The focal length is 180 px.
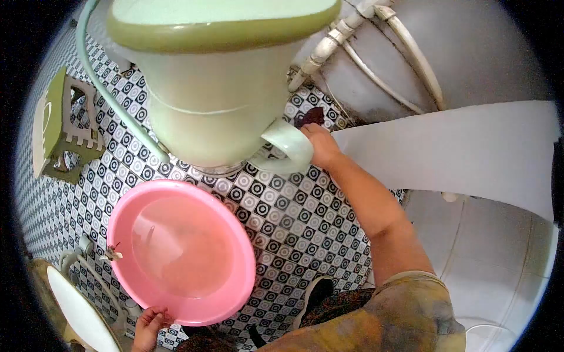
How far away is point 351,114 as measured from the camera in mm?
527

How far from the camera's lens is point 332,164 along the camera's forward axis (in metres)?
0.353

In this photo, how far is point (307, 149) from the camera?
158mm

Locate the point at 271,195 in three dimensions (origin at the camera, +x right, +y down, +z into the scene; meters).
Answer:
(-0.049, 0.030, 0.448)

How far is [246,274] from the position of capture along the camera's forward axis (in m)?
0.340

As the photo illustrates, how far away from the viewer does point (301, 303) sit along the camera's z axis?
0.489 meters

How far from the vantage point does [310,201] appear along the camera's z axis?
1.604ft

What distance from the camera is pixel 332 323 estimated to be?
0.176 m

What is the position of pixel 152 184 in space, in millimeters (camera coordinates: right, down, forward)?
(-285, 3, 290)

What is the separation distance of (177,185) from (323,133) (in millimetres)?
318

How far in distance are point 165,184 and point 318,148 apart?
31.7 centimetres

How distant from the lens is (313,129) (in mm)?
401

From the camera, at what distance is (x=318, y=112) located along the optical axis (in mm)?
462

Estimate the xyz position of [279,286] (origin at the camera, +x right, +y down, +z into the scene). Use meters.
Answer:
(-0.035, 0.299, 0.461)
